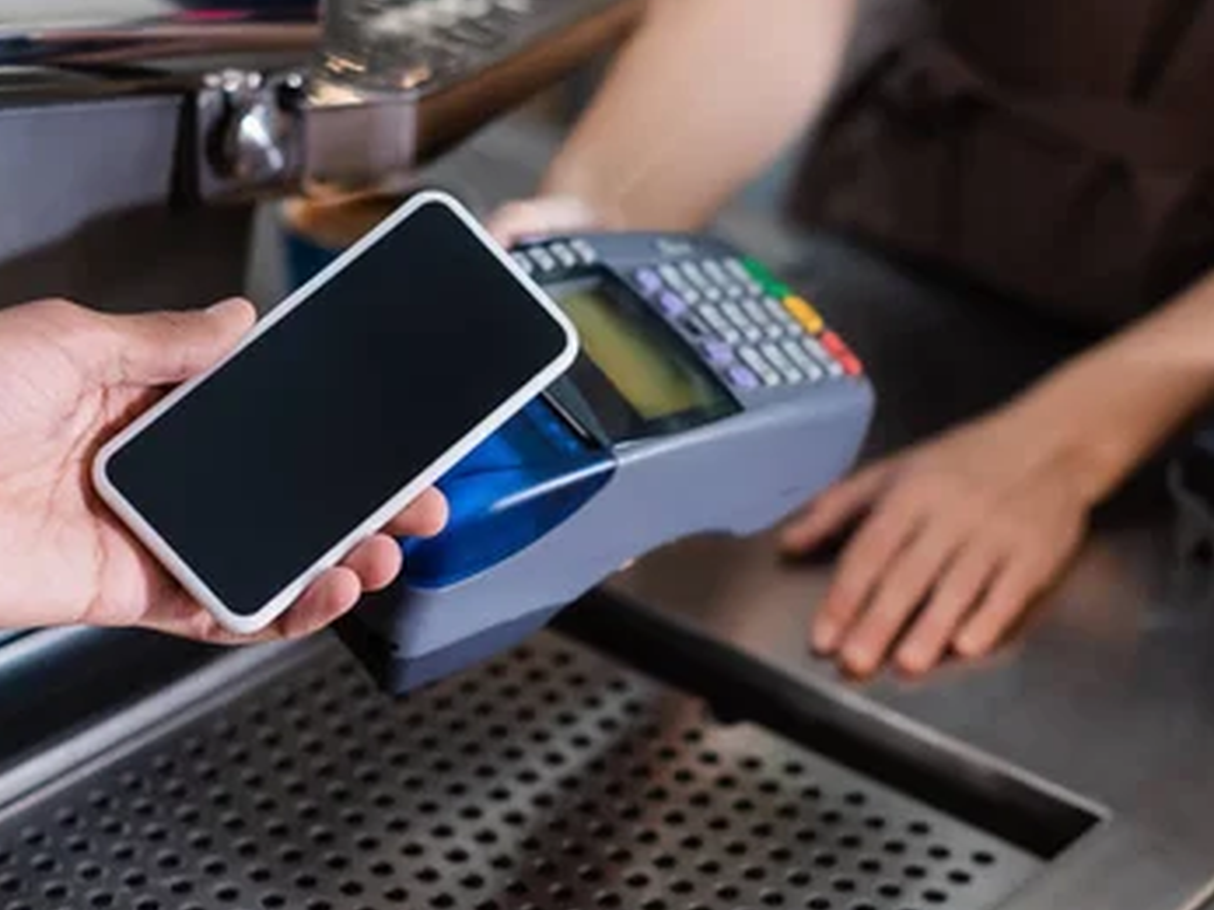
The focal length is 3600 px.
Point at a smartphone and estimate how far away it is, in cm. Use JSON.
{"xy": [334, 411], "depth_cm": 102.2}
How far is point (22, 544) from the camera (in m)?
1.044
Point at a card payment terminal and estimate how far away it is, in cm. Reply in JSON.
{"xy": [627, 442], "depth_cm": 106.4}
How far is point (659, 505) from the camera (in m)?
1.088
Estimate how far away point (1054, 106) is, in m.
1.416
